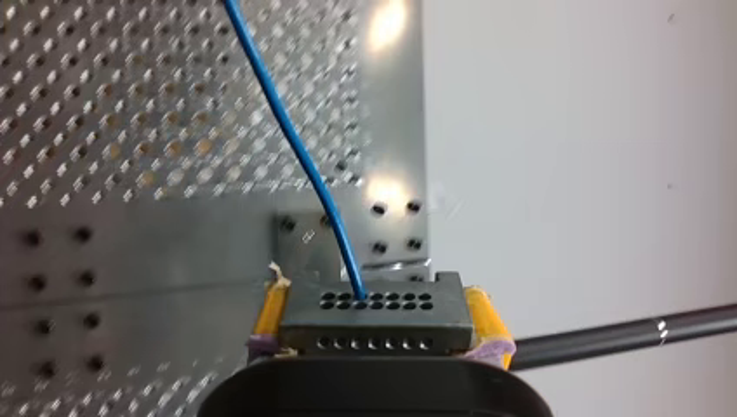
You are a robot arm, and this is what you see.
Q: camera to the spot at pixel <284, 231> distance pls
Report lengths in cm.
A: 39.2 centimetres
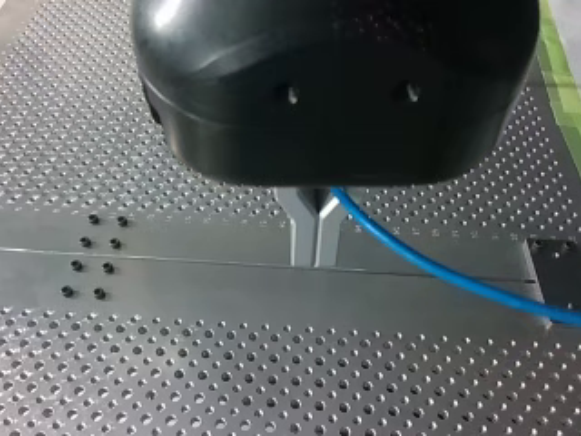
Q: camera to the spot at pixel <532, 162> distance pls
Report lengths in cm.
A: 65.3 centimetres
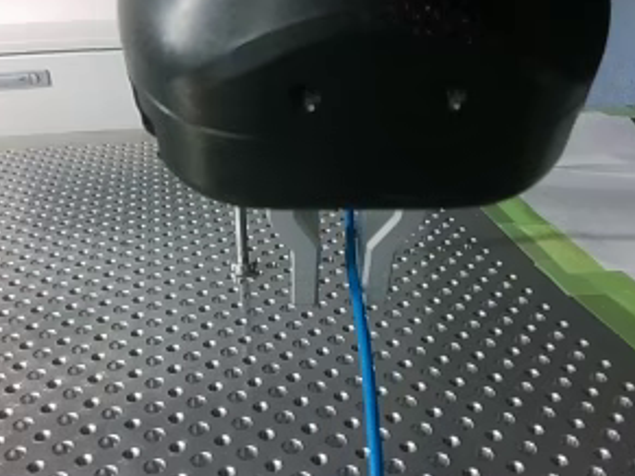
Q: camera to the spot at pixel <526, 300> distance pls
Report lengths in cm.
A: 41.0 centimetres
